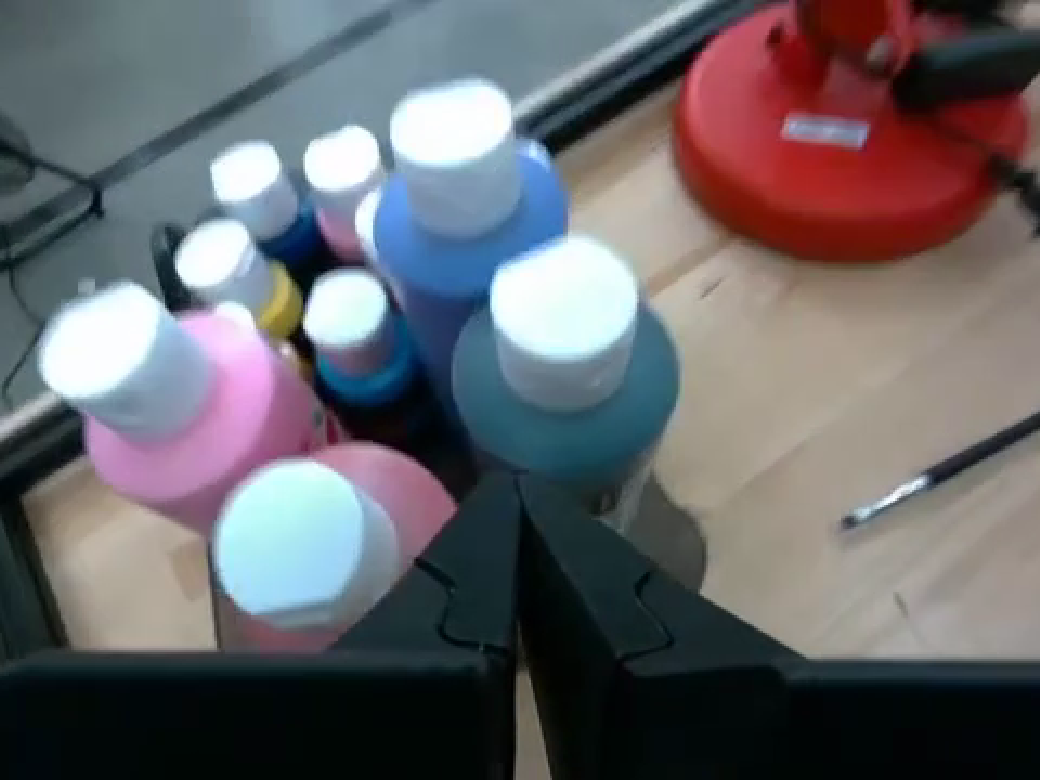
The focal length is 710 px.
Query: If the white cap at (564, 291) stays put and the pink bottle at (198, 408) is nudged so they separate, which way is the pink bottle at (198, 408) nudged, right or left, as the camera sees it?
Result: Left.
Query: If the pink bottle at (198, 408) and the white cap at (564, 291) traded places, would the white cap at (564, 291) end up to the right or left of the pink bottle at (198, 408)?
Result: Left.
